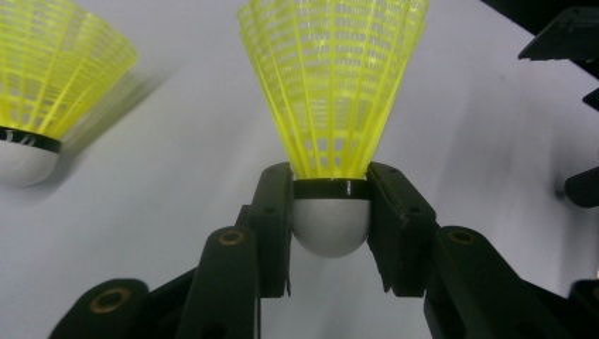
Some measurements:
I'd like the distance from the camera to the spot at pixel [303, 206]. 3.4 inches.
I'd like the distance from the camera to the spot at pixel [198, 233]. 6.2 inches.
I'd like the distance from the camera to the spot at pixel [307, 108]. 2.9 inches.
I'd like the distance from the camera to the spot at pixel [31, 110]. 5.2 inches.
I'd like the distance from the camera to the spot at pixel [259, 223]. 2.9 inches.
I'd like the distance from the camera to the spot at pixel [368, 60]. 2.8 inches.
